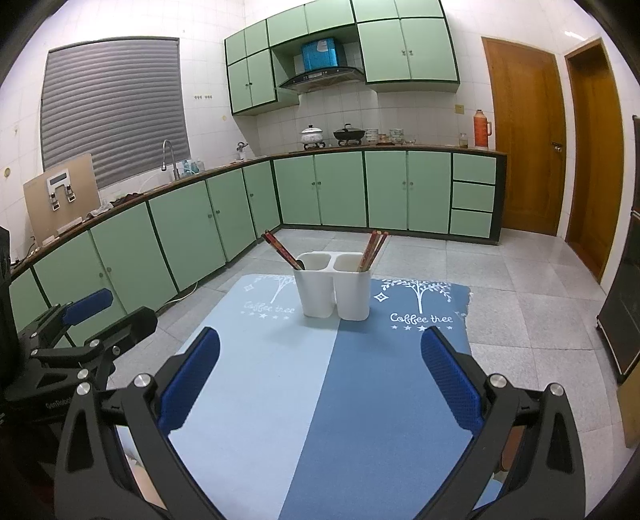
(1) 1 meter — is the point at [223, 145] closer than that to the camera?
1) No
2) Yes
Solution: 1) No
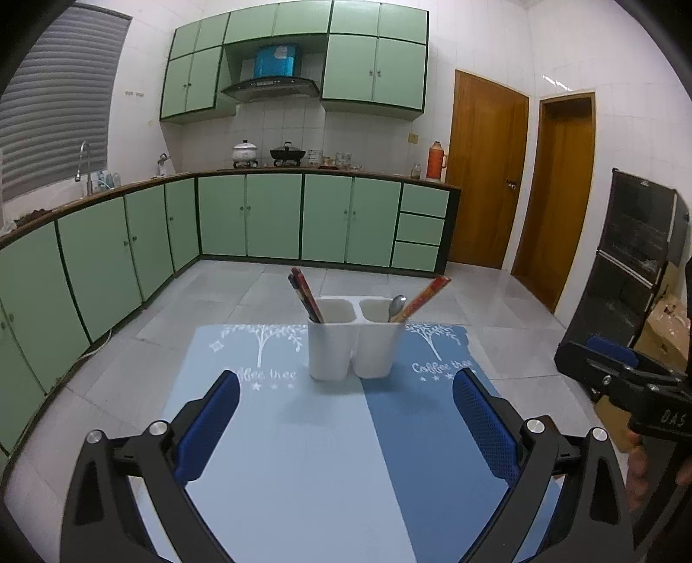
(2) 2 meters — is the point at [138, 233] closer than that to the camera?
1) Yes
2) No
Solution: 1) Yes
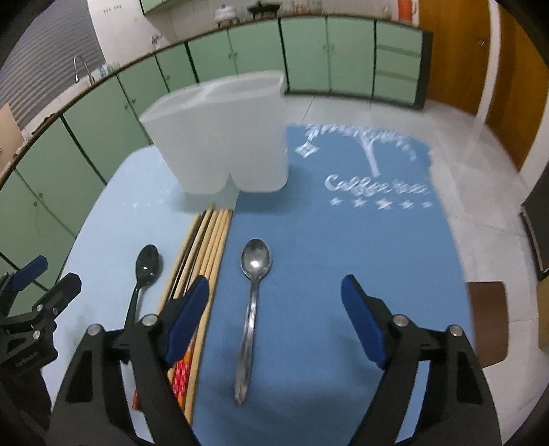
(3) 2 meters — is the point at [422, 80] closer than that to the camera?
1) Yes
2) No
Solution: 1) Yes
